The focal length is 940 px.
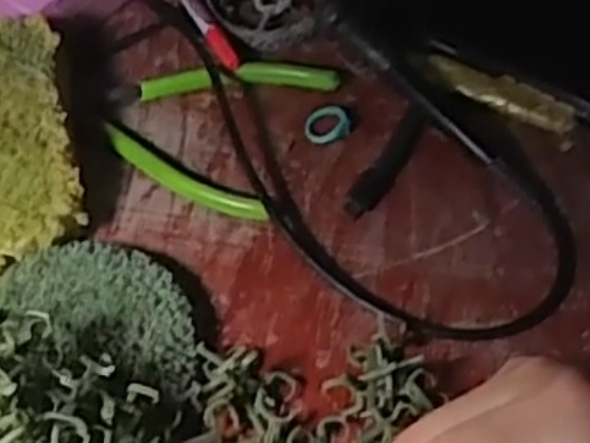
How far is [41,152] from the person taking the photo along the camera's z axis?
422 mm

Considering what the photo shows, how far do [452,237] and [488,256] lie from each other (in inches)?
0.72

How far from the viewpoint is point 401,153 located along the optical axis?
0.463 metres

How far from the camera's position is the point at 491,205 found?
0.442 meters

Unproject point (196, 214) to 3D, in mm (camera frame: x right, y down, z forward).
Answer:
(-47, -3, 447)

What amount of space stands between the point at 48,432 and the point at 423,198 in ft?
0.687

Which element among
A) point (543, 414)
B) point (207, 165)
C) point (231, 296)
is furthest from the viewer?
point (207, 165)

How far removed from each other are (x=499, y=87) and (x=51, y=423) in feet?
0.893

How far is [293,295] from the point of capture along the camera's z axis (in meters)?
0.423

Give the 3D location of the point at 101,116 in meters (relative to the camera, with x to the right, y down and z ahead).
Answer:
(-0.101, -0.055, 0.489)

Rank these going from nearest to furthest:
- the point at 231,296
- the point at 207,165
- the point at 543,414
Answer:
1. the point at 543,414
2. the point at 231,296
3. the point at 207,165

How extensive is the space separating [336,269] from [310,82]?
114 mm

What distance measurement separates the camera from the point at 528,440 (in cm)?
25.6

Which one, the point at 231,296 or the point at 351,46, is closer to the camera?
the point at 231,296

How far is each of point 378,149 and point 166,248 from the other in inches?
4.50

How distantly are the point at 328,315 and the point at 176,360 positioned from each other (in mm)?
72

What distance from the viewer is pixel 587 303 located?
40.7 centimetres

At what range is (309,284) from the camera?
0.426 metres

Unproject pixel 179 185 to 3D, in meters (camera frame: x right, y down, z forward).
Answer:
(-0.056, -0.017, 0.452)

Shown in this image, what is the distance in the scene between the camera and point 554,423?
0.834 feet

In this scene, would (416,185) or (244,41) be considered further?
(244,41)

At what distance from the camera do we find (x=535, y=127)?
46.3 cm
